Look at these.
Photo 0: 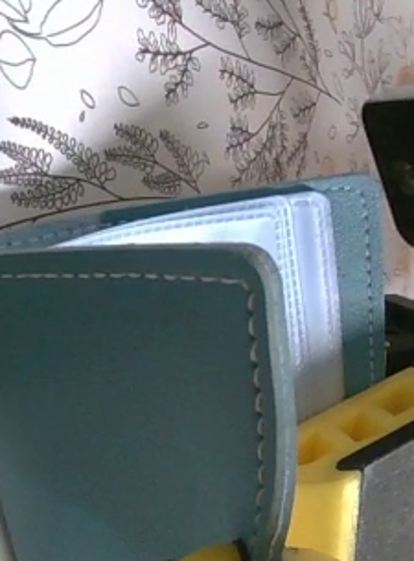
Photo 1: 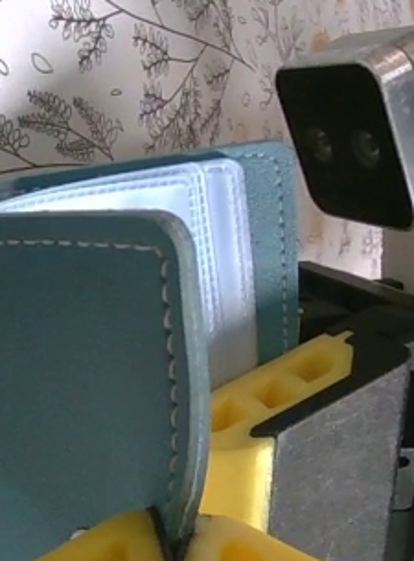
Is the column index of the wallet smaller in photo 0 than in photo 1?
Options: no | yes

no

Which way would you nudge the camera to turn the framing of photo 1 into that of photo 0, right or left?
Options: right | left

left

